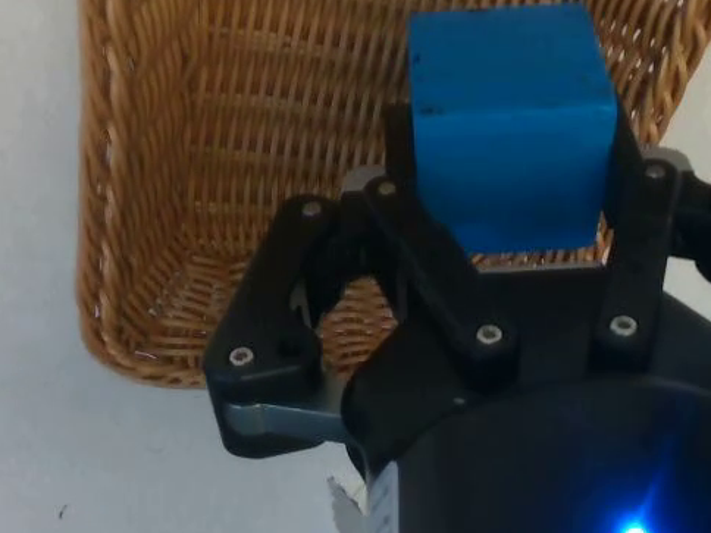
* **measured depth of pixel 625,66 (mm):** 298
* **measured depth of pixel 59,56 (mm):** 328
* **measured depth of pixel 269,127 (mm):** 341
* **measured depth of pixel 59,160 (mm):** 359
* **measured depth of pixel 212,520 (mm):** 556
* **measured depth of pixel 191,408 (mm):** 478
